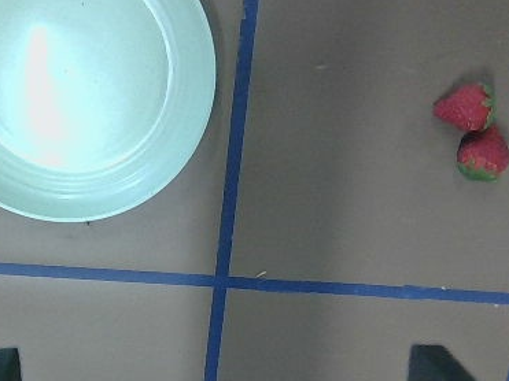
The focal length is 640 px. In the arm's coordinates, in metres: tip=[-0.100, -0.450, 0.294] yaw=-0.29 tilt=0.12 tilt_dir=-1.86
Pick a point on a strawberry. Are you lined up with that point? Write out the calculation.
Strawberry: pixel (468, 108)
Where the gripper would land: (193, 128)
Offset right in the image ≈ 0.174 m
Offset up in the image ≈ 0.010 m
Image right, in the arm's axes = (cos(yaw), sin(yaw)) = (cos(-0.29), sin(-0.29)) = (0.958, -0.286)
Image up, in the arm's axes = (-sin(yaw), cos(yaw)) = (0.286, 0.958)
Move = offset right · image right + offset up · image up = 0.174 · (0.958, -0.286) + 0.010 · (0.286, 0.958) = (0.170, -0.040) m
New position = tip + move = (-0.100, -0.450) + (0.170, -0.040) = (0.070, -0.490) m
Length of the move = √(0.170² + (-0.040)²) = 0.175 m
Lined up (within 0.02 m)? 0.175 ≥ 0.02, so no
